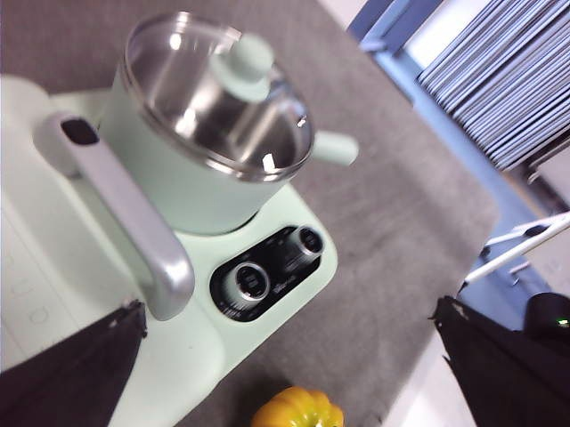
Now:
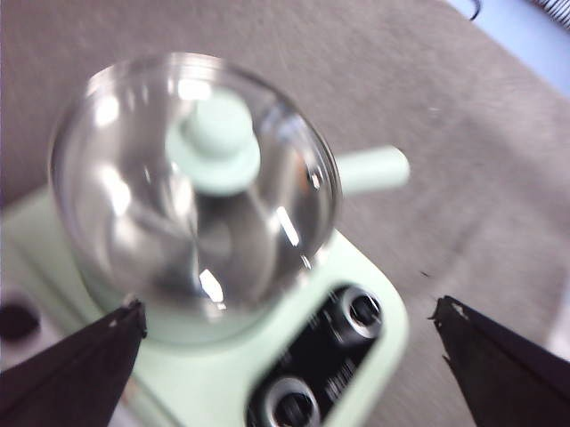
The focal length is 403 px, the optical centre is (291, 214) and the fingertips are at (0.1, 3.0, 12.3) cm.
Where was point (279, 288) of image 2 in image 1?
[254, 174]
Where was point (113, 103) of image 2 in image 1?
[179, 39]
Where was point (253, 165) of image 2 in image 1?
[262, 95]
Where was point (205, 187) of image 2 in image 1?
[229, 88]
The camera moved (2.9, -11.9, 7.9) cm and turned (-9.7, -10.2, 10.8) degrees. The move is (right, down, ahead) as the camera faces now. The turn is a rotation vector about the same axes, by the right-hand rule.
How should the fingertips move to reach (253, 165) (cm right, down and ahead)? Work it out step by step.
Same point in image 1: (262, 95)
Lens distortion: small
Without the rotation = (262, 95) rotated by (9.7, 10.2, -10.8) degrees = (304, 18)
Shift in y = 18 - 165 = -147 px
Pixels from centre = 18 - 214 = -196 px
Depth = (focal length × move down - pixels from centre × move ahead) / shift = (403 × (-11.9) - (-196) × 7.9) / (-147) = (-4795.7 - (-1548.4)) / (-147) = -3247.3 / (-147) = 22.1 cm
Right of the camera = (x - centre x) × depth / focal length = (253 - 291) × 22.1 / 403 = -2.1 cm
Down from the camera = (y - centre y) × depth / focal length = (165 - 214) × 22.1 / 403 = -2.7 cm
From the fingertips = (right, down, depth) - fingertips = (-2.1, -2.7, 22.1) - (0.1, 3.0, 12.3) = (-2.2, -5.7, 9.8) cm
If I closed now, would that point be between the fingertips? no
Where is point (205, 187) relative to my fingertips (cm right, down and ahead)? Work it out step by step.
Same point in image 1: (229, 88)
Lens distortion: small
Without the rotation = (229, 88) rotated by (9.7, 10.2, -10.8) degrees = (269, 20)
Shift in y = 20 - 187 = -167 px
Pixels from centre = 20 - 214 = -194 px
Depth = (focal length × move down - pixels from centre × move ahead) / shift = (403 × (-11.9) - (-194) × 7.9) / (-167) = (-4795.7 - (-1532.6)) / (-167) = -3263.1 / (-167) = 19.5 cm
Right of the camera = (x - centre x) × depth / focal length = (205 - 291) × 19.5 / 403 = -4.2 cm
Down from the camera = (y - centre y) × depth / focal length = (187 - 214) × 19.5 / 403 = -1.3 cm
From the fingertips = (right, down, depth) - fingertips = (-4.2, -1.3, 19.5) - (0.1, 3.0, 12.3) = (-4.3, -4.3, 7.2) cm
If I closed now, would that point be between the fingertips? no
